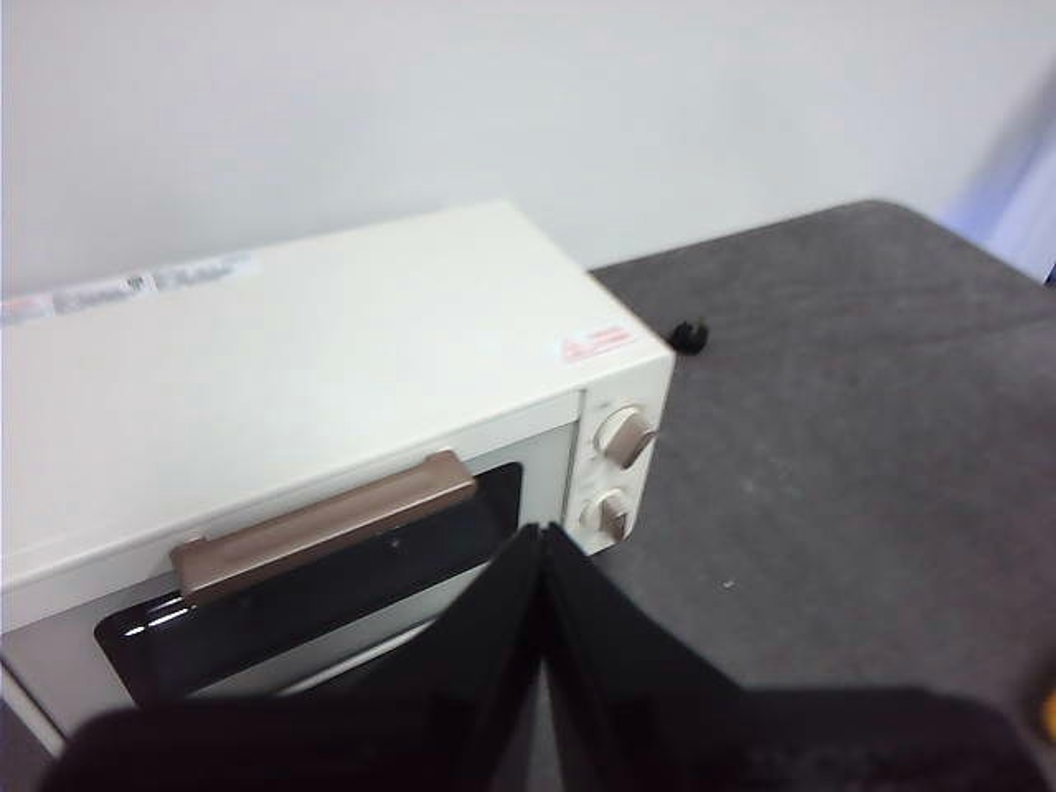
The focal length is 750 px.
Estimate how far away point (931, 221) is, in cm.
100.9
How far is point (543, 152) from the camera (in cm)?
74.2
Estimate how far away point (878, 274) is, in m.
0.901
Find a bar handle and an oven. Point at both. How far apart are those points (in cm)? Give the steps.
Bar handle: at (322, 525), depth ≈ 33.6 cm
Oven: at (324, 377), depth ≈ 39.3 cm
Gap across the image ≈ 7.0 cm
Depth gap = 39.3 − 33.6 = 5.7 cm
Total distance = √(gap across the image² + depth gap²) = √(7.0² + 5.7²) = 9.0 cm
